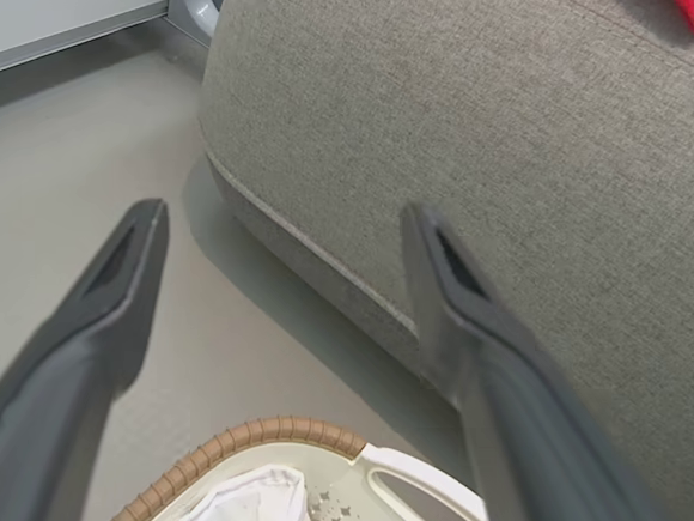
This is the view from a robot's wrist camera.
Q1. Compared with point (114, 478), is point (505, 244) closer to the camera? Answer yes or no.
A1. Yes.

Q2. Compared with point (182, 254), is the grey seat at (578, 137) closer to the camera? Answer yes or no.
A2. Yes.

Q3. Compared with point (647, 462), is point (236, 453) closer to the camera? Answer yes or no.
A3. Yes.

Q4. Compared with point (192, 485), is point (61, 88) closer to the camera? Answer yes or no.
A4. No.

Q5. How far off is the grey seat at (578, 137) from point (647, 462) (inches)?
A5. 7.2in.

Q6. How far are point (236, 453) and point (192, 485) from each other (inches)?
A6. 1.0in.

